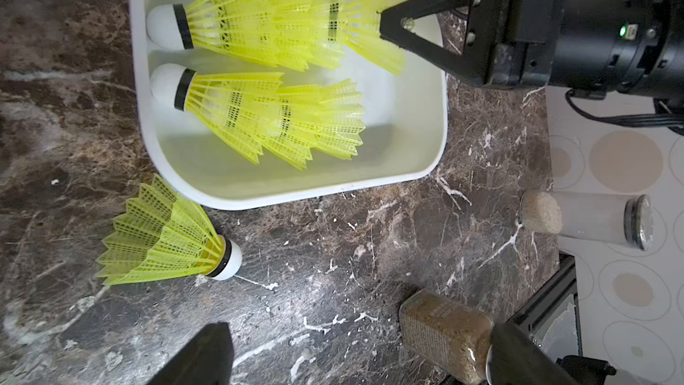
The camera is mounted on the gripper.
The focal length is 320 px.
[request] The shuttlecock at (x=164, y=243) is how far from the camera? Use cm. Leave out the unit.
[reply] 17.2
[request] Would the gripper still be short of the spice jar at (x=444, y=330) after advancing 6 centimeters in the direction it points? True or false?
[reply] true
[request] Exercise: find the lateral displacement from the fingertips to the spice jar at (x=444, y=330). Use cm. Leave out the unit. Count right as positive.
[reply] 8.3
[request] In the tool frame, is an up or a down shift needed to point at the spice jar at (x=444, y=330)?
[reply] down
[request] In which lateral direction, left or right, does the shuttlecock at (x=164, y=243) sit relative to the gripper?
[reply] left
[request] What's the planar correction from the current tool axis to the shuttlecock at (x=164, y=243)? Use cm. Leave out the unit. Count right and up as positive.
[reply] [-10.4, -2.9]
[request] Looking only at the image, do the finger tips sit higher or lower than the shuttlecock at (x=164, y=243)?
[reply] lower
